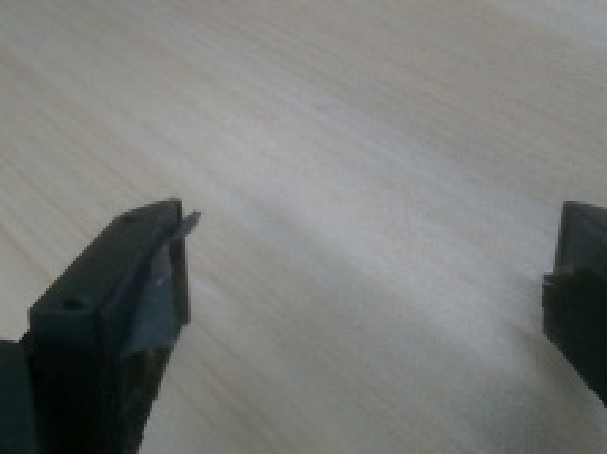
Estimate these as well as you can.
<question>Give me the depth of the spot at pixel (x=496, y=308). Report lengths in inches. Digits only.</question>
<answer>4.7</answer>
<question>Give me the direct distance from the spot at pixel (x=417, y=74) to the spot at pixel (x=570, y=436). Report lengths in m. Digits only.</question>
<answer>0.086</answer>
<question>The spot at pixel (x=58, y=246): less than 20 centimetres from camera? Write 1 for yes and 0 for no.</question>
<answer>1</answer>
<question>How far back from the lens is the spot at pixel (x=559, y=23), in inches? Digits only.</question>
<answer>5.5</answer>
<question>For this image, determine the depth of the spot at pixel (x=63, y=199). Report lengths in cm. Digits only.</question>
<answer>15.0</answer>
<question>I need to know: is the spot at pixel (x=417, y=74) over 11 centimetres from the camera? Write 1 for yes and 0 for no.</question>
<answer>1</answer>
